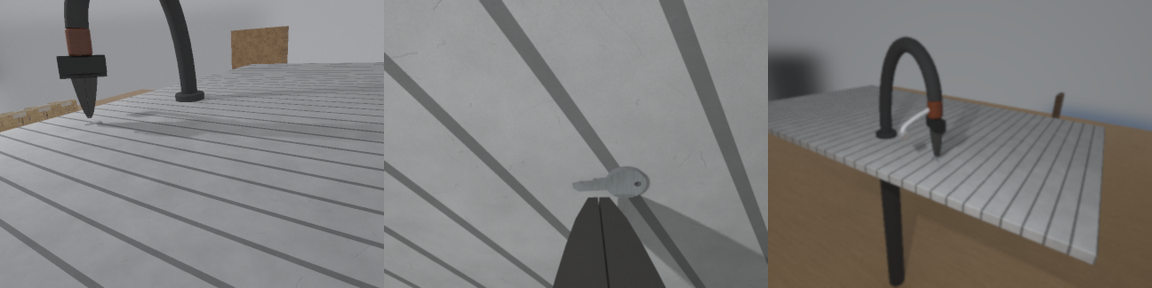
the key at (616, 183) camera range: 14.3 centimetres
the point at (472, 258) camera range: 20.1 centimetres
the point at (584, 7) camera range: 9.5 centimetres
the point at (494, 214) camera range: 16.9 centimetres
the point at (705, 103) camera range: 11.5 centimetres
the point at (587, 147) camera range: 13.3 centimetres
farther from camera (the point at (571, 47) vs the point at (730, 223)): The point at (730, 223)
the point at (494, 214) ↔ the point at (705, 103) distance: 13.5 centimetres
